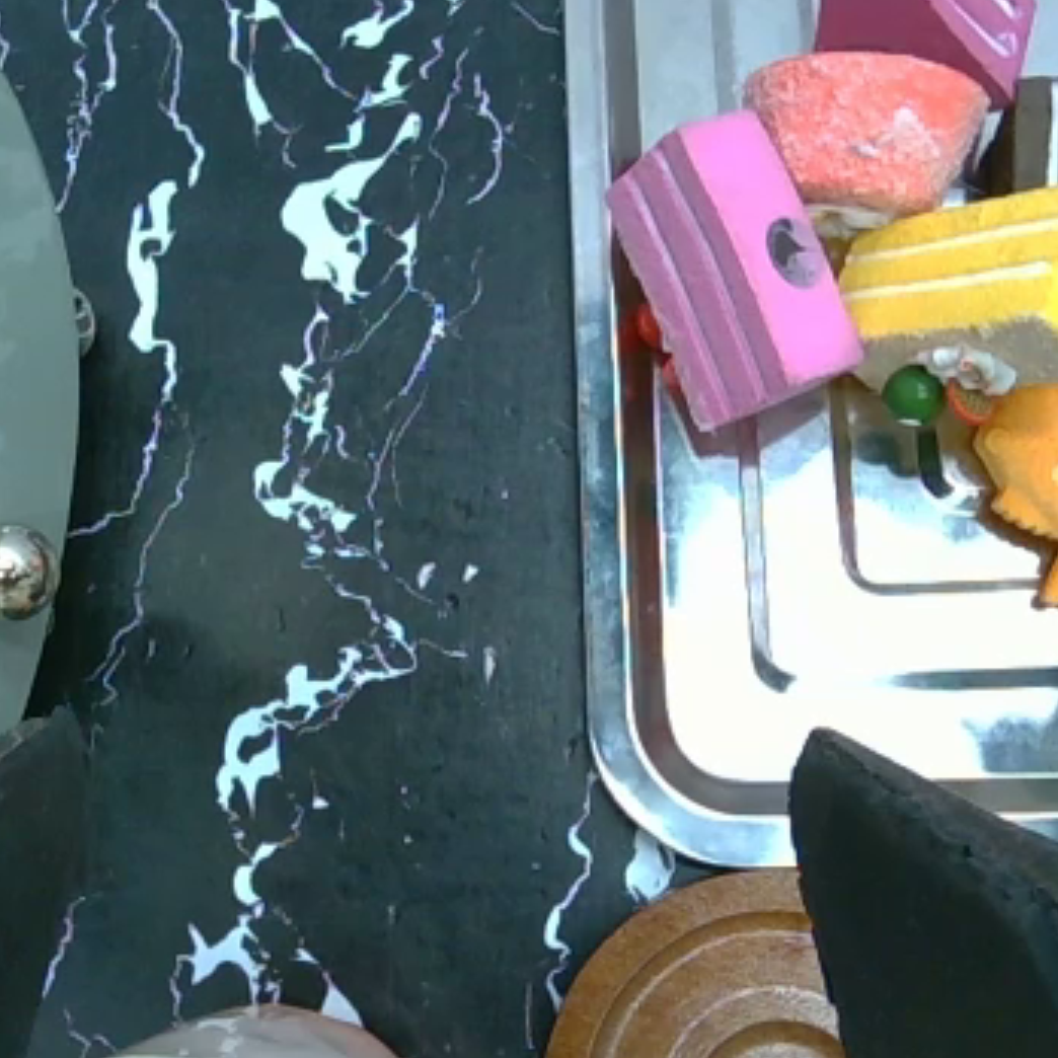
Trimming one side off the image so that the pink sweet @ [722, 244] stays in, which side goes, the left or right?
left

Left or right: which direction should I push the silver steel tray @ [782, 588] to widen its gap from the photo's centre line?
right

If a hook dragged the pink sweet horizontally until it reached the nearer side edge of the picture, would it move right or left?
right

